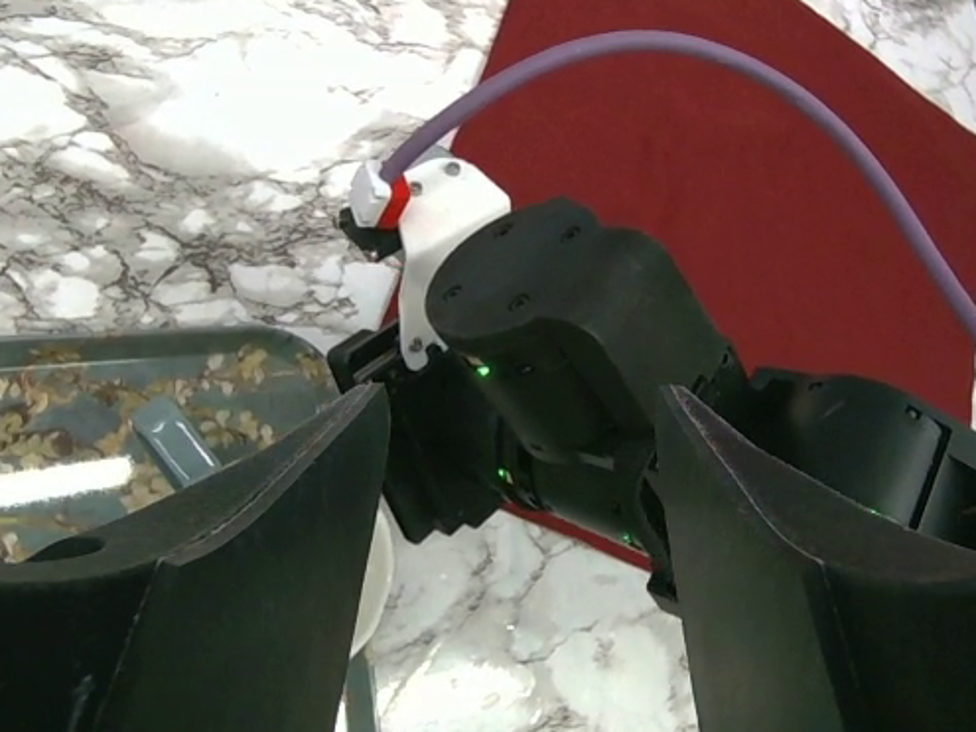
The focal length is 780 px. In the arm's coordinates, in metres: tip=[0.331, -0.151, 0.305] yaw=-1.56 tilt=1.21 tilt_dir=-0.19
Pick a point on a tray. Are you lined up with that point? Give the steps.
Tray: at (6, 405)
Where the gripper would land if lowered vertically: (278, 483)
Error right in the image ≈ -0.121 m
Error up in the image ≈ 0.030 m
Image right, in the arm's axes = (cos(yaw), sin(yaw)) = (cos(-1.56), sin(-1.56)) = (0.011, -1.000)
Image up, in the arm's axes = (-sin(yaw), cos(yaw)) = (1.000, 0.011)
Move = error right × image right + error up × image up = -0.121 × (0.011, -1.000) + 0.030 × (1.000, 0.011) = (0.029, 0.121) m
Goal = tip + move = (0.331, -0.151) + (0.029, 0.121) = (0.360, -0.030) m
Length of the move = √(0.029² + 0.121²) = 0.124 m
Lined up (within 0.02 m)? 0.124 ≥ 0.02, so no
